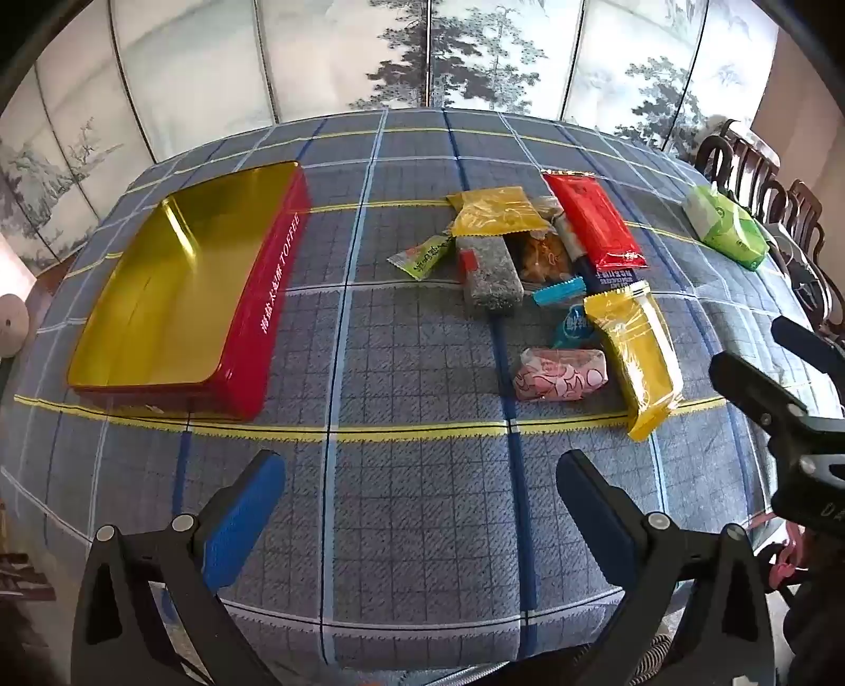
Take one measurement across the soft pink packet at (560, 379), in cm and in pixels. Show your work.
Actual size ≈ 2.8 cm
Edges: (560, 401), (561, 349)
Apparent size = √((561 - 560)² + (401 - 349)²) = 52 px
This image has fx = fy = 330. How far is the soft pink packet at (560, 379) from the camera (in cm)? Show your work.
Distance from the camera = focal length × actual size / apparent size = 330 × 2.8 / 52 = 17.8 cm
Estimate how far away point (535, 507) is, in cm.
15.1
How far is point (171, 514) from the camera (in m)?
0.142
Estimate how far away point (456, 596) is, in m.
0.127
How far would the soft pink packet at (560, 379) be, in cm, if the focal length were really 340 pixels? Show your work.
Distance from the camera = focal length × actual size / apparent size = 340 × 2.8 / 52 = 18.3 cm
